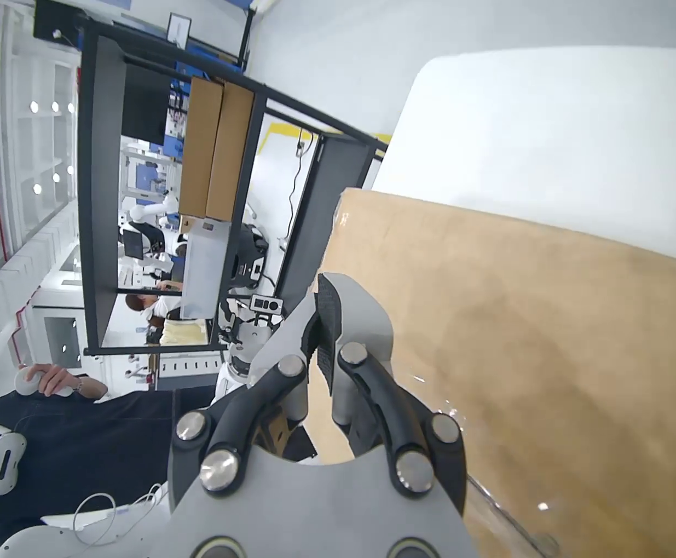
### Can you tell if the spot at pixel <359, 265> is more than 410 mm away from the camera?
No

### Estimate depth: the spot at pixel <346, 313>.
94 mm

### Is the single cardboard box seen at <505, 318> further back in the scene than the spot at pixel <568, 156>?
No

